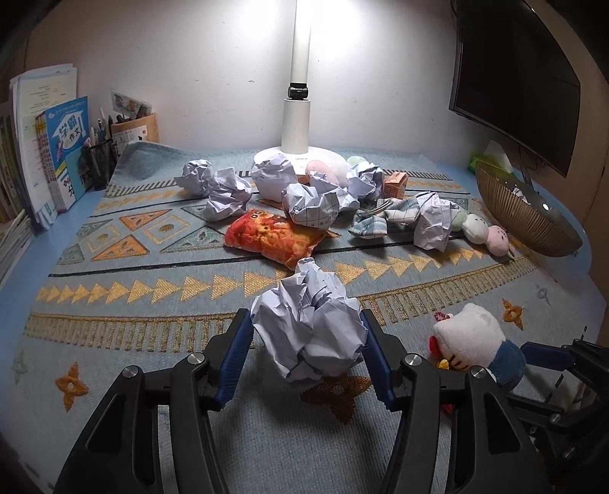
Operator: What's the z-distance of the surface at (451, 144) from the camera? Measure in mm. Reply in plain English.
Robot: The z-distance from the camera to the surface at (451, 144) is 487 mm.
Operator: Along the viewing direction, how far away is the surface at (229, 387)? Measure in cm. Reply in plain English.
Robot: Measured from the camera, the surface at (229, 387) is 7.3 cm away.
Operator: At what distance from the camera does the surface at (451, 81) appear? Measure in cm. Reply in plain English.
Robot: Measured from the camera, the surface at (451, 81) is 36.7 cm away.
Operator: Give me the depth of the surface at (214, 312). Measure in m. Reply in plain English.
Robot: The camera sees the surface at (214, 312) at a depth of 0.158 m.
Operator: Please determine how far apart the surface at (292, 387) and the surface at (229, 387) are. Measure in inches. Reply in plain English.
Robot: As the crow flies, the surface at (292, 387) to the surface at (229, 387) is 2.4 in.
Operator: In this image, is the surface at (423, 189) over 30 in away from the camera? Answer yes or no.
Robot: no
